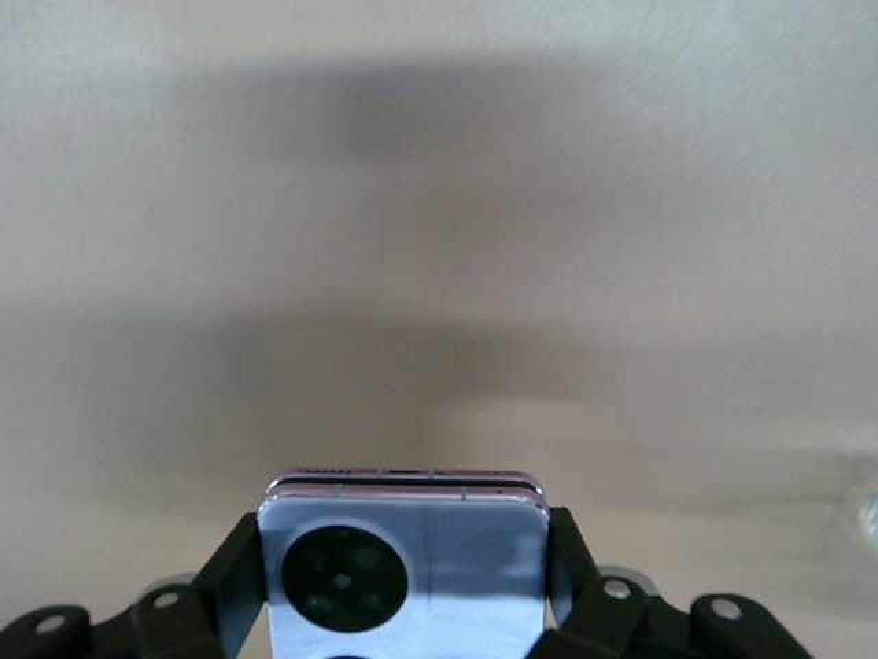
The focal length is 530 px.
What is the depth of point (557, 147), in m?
0.189
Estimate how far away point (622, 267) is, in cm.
20.4
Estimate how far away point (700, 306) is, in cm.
20.6
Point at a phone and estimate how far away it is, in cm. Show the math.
Position in the image: (413, 563)
Opposite edges: (264, 563), (545, 563)
Size in pixels = 545 - 264 = 281 px
True size ≈ 6.9 cm
Distance = focal length * true size / size in pixels = 530 * 6.9 / 281 = 13.0 cm
